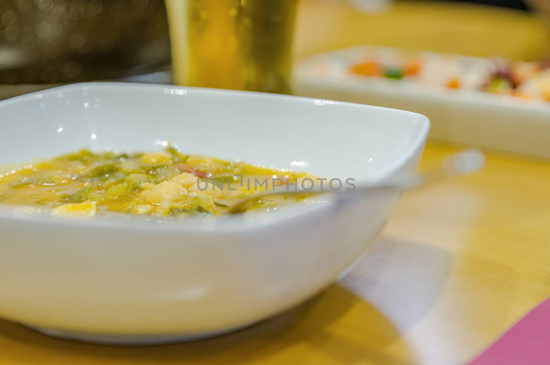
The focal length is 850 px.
How long is the bowl base physically (millimeters)? Reply in plain English.
The longest side of the bowl base is approximately 85 millimeters.
